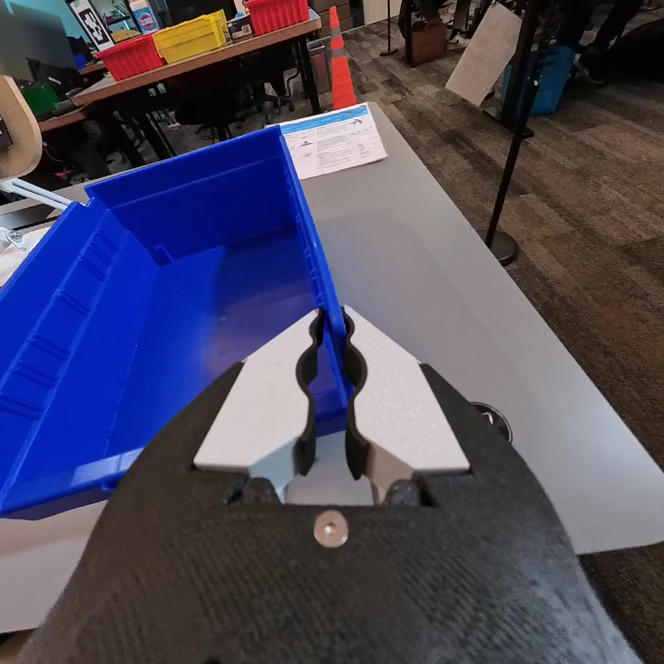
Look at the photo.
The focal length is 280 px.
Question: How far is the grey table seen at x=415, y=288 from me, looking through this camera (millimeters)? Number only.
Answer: 255

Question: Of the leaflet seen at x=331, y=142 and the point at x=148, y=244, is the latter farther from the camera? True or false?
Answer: False

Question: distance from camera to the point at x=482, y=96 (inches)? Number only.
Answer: 77.9

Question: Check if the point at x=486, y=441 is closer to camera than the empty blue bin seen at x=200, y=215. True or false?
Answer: True

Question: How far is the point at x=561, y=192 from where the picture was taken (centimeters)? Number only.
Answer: 140.0

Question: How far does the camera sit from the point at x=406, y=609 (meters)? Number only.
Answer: 0.041

